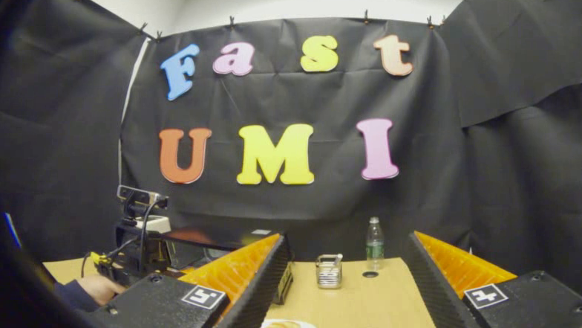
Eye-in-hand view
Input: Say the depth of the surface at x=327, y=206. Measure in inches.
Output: ~40.9 inches
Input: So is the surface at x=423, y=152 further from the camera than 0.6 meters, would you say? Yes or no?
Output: yes
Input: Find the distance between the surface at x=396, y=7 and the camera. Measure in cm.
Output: ~126.7 centimeters
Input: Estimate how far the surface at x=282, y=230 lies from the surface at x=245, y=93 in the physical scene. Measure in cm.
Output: ~78.1 centimeters
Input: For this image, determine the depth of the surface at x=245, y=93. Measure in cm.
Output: ~118.2 centimeters
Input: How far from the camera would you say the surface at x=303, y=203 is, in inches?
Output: ~41.7 inches
